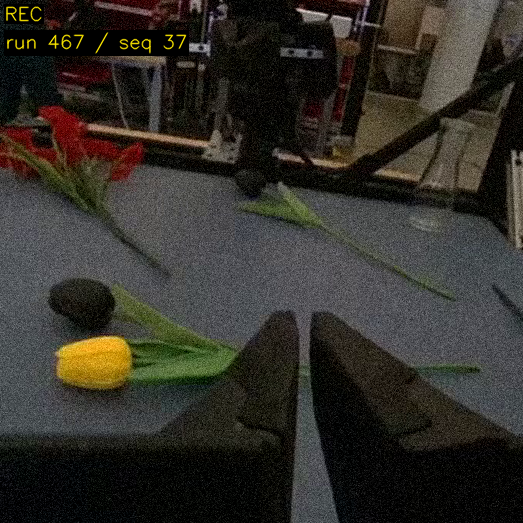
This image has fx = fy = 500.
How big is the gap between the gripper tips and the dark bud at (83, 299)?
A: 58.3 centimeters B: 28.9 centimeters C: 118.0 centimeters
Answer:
B
